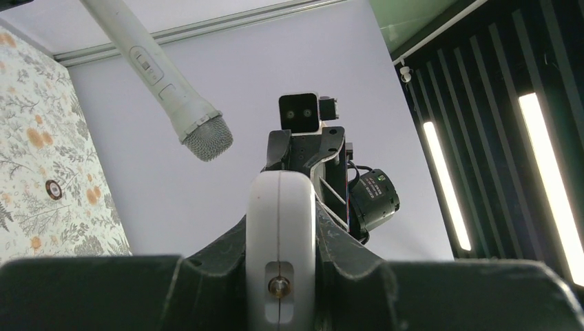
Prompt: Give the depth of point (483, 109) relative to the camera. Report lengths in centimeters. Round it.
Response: 213

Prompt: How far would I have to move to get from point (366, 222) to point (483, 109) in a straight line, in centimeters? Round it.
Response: 227

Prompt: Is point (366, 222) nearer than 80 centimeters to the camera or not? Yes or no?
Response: Yes.

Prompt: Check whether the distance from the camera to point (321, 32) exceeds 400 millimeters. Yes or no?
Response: Yes.

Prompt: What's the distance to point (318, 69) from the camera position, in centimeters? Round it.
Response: 93

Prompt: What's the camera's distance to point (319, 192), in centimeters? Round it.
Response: 21

